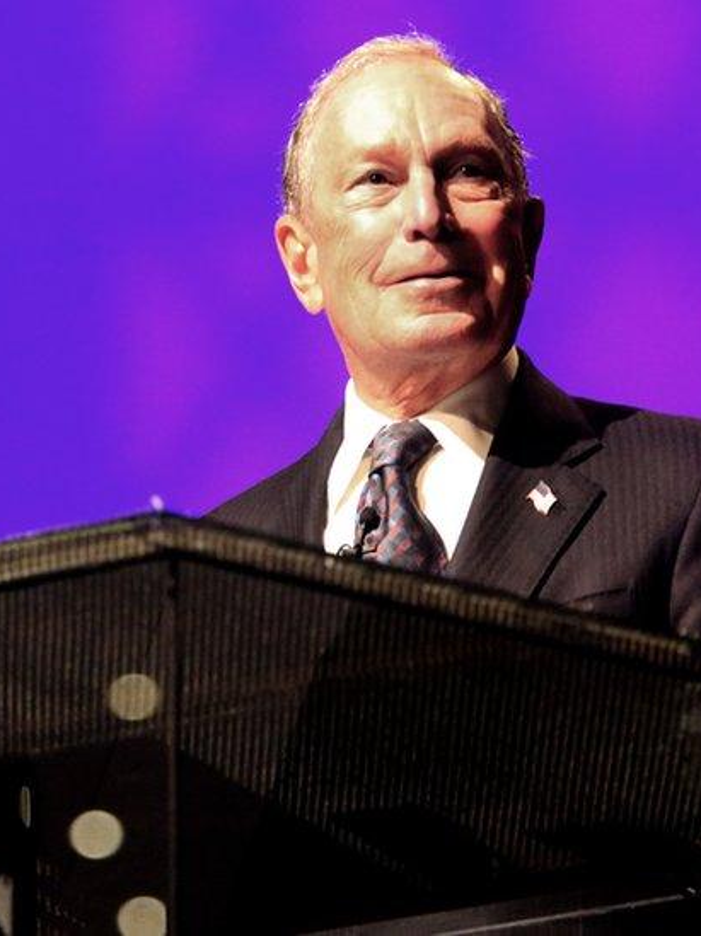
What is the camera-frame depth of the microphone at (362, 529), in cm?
696.5
